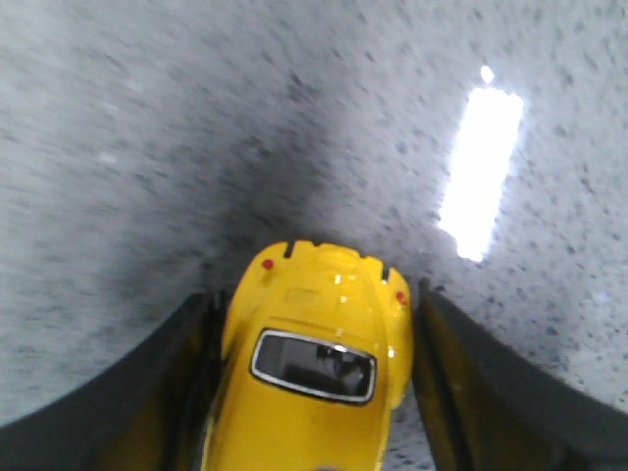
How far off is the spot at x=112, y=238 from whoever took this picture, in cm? 15.2 cm.
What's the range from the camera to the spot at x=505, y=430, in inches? Maybe 2.8 in.
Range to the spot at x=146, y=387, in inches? About 3.0 in.
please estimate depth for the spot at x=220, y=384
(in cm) Depth: 10.7 cm.
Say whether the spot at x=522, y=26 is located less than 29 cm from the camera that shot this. Yes.
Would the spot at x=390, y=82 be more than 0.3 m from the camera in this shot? No.
